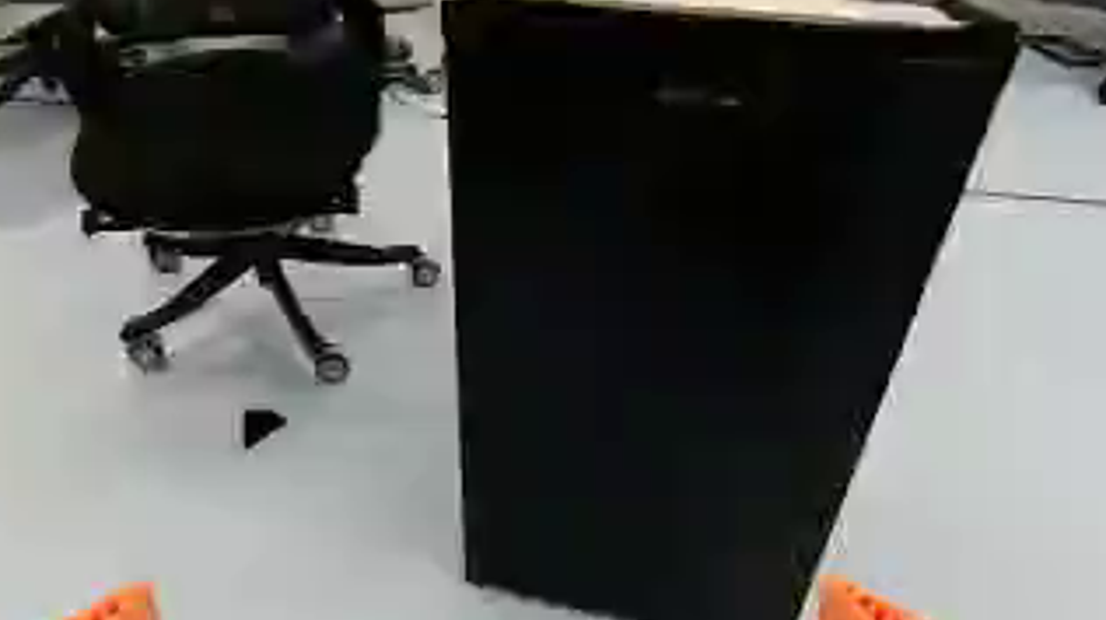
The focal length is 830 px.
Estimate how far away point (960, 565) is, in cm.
122.1
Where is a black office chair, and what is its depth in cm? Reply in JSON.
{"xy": [208, 124], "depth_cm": 132.4}
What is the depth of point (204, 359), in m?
1.632
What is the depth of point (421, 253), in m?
1.777
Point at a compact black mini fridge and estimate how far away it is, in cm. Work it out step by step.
Position in the image: (687, 338)
Edge pixels: (452, 207), (916, 311)
Size in the image = √((916 − 452)² + (311 − 207)²) = 476 px
True size ≈ 45.0 cm
Distance = focal length × true size / size in the image = 830 × 45.0 / 476 = 78.5 cm
